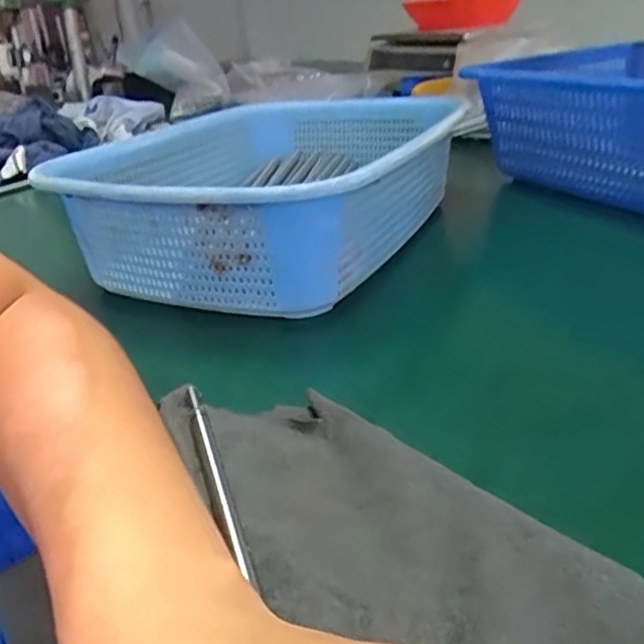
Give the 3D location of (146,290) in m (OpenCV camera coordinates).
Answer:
(-0.115, -0.021, 0.422)

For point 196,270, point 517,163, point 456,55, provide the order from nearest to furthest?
point 196,270 → point 517,163 → point 456,55

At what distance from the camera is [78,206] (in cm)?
40.8

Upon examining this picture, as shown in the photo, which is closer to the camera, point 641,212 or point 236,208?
point 236,208

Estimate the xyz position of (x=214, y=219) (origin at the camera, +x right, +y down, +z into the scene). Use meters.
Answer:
(-0.061, -0.058, 0.364)

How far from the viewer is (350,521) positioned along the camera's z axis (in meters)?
0.239

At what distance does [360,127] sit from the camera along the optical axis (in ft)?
1.994

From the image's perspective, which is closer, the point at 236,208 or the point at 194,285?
the point at 236,208

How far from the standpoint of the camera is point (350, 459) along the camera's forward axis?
264mm

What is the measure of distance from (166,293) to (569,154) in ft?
1.202

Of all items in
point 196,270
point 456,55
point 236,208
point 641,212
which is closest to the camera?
point 236,208

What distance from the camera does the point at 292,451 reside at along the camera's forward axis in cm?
27.6

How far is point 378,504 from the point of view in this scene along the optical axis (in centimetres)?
24.1

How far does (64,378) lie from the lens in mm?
233

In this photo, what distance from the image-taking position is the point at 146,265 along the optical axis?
407 millimetres

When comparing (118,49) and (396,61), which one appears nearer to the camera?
(396,61)

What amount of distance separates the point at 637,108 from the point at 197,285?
1.083ft

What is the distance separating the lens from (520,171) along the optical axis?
0.619 metres

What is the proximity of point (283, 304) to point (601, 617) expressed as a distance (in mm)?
252

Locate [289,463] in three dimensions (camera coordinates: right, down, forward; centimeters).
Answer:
(-1.4, 5.9, 27.0)

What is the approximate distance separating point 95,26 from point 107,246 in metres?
1.367

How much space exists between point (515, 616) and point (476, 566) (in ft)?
0.064

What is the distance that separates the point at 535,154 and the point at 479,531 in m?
0.455
